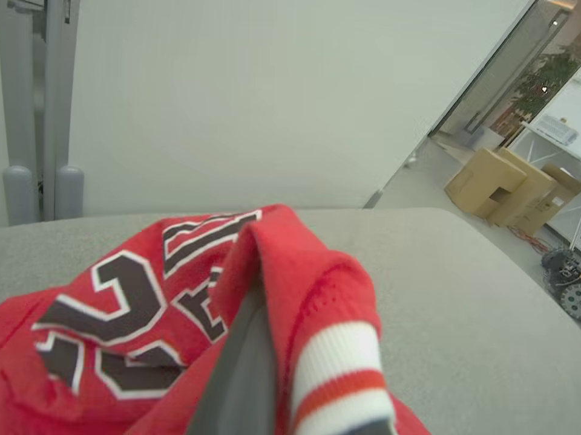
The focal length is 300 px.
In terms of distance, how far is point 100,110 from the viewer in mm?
454

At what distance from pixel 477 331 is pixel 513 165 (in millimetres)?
2157

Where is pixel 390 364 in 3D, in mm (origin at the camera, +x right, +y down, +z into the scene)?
(106, 157, 319)

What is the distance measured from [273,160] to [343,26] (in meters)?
0.313

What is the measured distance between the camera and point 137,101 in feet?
1.558

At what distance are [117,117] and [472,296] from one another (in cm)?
68.3

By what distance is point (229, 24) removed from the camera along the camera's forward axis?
46.1 centimetres

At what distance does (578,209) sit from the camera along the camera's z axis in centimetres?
266.7

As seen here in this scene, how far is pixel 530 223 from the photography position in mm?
2443

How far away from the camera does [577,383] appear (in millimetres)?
492

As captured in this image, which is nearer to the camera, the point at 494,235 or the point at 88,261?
the point at 88,261

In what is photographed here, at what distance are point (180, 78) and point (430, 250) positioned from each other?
554 millimetres

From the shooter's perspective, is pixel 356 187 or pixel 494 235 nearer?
pixel 356 187

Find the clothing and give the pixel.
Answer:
[132,315]

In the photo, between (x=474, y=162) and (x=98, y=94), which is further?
(x=474, y=162)

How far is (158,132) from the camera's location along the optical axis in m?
0.530

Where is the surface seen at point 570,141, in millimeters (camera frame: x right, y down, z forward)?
(2389, -650, 2544)

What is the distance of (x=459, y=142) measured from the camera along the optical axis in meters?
3.939

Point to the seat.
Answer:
(466,290)
